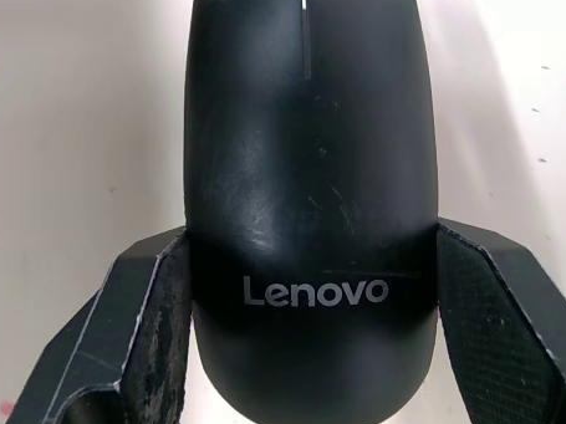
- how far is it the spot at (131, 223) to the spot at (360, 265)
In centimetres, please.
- Roughly 10.2cm in a straight line.
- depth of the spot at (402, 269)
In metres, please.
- The spot at (402, 269) sits about 0.088m away.
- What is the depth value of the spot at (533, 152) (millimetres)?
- Roughly 164mm from the viewpoint.
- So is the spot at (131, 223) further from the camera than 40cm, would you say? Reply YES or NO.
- NO
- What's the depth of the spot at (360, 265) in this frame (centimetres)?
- The depth is 8.5cm.
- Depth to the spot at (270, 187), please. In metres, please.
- Around 0.087m.
